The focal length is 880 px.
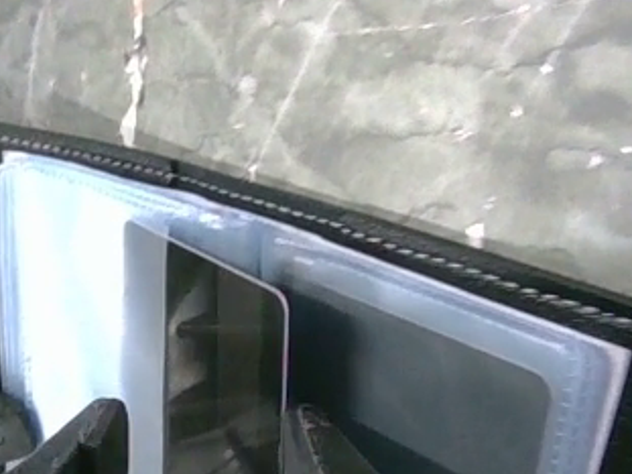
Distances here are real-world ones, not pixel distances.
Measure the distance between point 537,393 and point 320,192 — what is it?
51 mm

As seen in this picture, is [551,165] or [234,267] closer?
[551,165]

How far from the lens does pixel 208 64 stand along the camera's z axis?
0.540ft

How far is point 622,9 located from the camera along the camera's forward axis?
0.370ft

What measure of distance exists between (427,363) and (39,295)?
0.319ft

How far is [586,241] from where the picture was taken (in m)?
0.120

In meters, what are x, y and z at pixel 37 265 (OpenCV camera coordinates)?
(-0.061, 0.006, 0.190)

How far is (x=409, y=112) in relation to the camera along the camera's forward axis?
0.447 feet

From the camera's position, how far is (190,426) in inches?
6.51

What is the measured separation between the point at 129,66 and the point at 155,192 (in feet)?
0.099

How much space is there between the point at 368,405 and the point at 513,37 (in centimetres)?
6.0

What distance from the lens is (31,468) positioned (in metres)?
0.106

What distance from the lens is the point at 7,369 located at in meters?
0.202

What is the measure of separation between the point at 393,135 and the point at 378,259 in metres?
0.019

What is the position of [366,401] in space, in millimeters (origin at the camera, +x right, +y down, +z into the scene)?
(8, 27, 142)

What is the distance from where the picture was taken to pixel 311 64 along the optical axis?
14.8 centimetres

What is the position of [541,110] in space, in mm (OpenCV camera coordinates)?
(30, -16, 122)

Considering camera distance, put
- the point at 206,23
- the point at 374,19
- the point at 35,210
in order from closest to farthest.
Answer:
1. the point at 374,19
2. the point at 206,23
3. the point at 35,210

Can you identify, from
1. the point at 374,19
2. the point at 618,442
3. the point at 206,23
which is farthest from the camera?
the point at 206,23

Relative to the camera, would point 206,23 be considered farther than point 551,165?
Yes

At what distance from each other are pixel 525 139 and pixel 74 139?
0.328 feet

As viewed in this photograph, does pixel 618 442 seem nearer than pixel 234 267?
Yes

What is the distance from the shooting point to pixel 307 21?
14.7 centimetres
